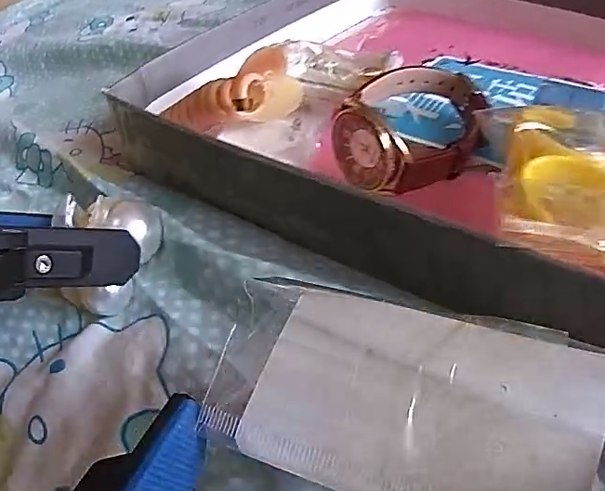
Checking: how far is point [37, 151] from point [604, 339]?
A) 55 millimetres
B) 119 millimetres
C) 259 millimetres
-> C
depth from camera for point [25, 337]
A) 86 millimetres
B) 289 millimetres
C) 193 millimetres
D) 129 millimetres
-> C
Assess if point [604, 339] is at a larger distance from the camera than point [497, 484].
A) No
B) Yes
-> B
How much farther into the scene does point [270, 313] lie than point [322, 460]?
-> 21 millimetres.
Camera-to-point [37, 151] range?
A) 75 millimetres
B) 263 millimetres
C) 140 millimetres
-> B
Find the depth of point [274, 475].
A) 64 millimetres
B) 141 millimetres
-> B
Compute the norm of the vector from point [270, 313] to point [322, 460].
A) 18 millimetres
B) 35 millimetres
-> B
